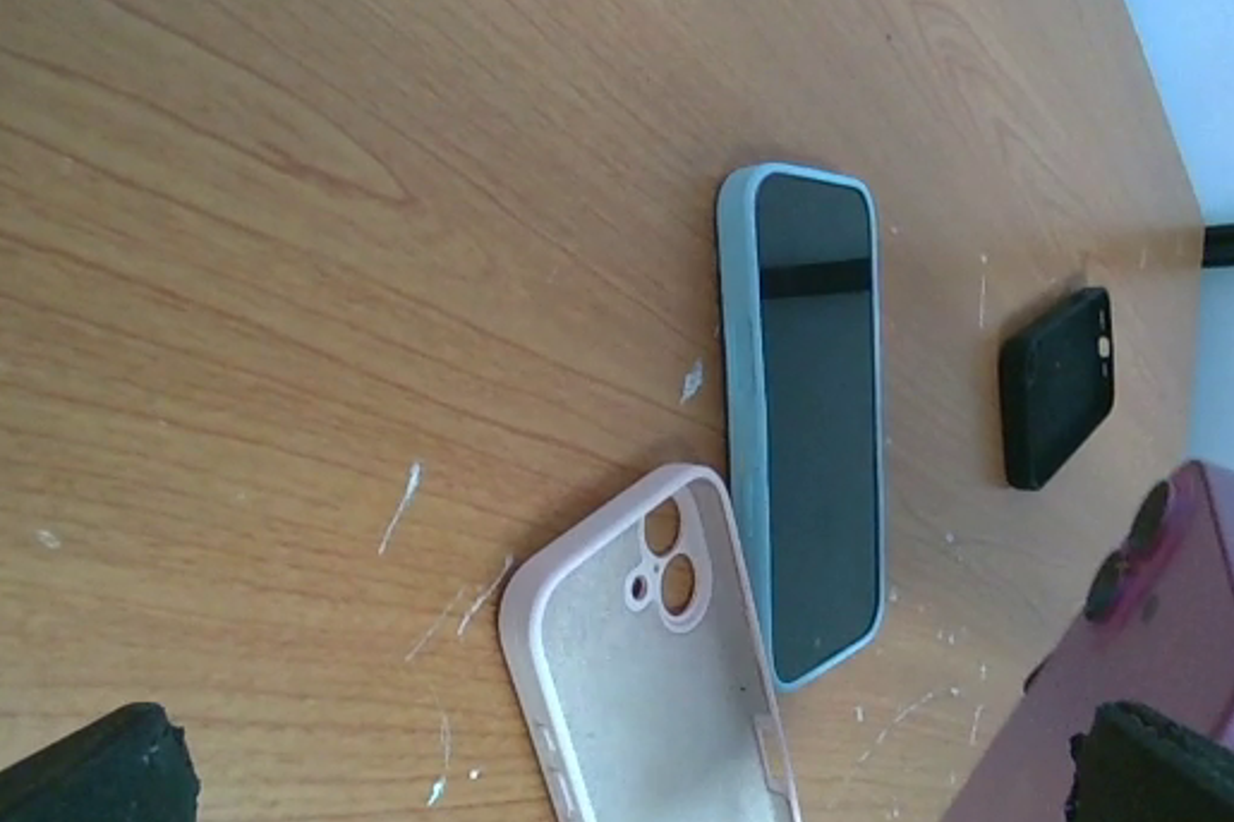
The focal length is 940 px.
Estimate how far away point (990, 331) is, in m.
0.422
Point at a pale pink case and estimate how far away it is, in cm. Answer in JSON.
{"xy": [650, 703], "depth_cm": 24.0}
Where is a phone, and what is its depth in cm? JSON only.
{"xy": [799, 240], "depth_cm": 26.9}
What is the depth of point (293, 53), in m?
0.162
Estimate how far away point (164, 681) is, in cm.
14.8
